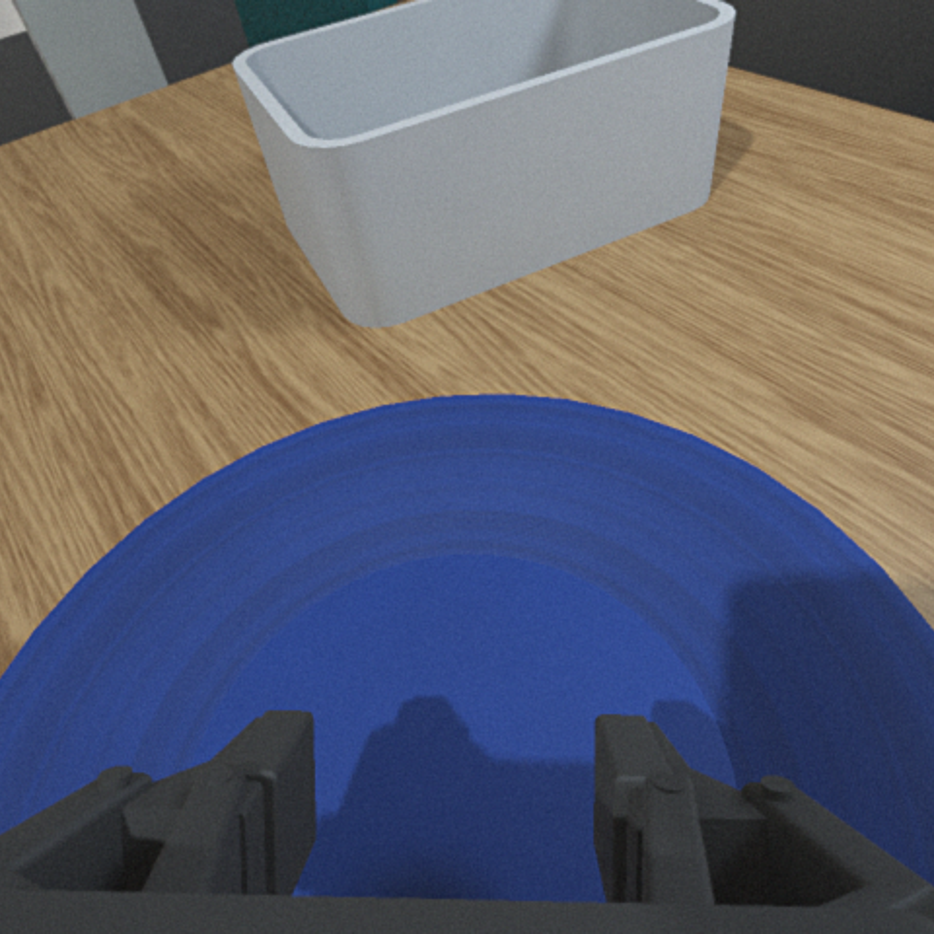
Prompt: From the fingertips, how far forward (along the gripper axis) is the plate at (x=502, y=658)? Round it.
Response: Roughly 6 centimetres.

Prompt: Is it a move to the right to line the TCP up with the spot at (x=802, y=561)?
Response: yes

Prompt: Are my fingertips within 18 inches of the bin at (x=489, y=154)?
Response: yes

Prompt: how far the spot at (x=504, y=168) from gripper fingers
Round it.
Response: 22 centimetres in a straight line.

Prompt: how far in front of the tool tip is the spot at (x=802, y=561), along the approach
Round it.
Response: 5 centimetres more.

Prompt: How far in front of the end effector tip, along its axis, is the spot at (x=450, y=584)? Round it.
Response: 7 centimetres along the approach axis.

